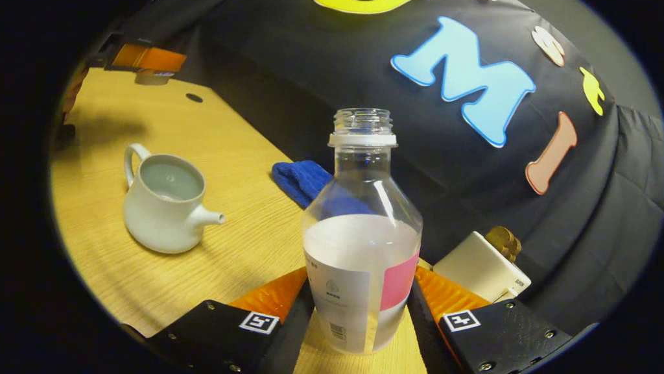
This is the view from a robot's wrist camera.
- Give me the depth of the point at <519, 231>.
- 40.5 cm
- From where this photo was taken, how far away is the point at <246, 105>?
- 50.2 cm
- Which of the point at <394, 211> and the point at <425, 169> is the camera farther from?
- the point at <425, 169>
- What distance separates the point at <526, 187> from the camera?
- 37.8 cm
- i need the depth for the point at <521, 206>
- 39.3 cm
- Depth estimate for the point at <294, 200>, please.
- 36.8 cm
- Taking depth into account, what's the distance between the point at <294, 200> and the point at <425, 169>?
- 29.5 cm
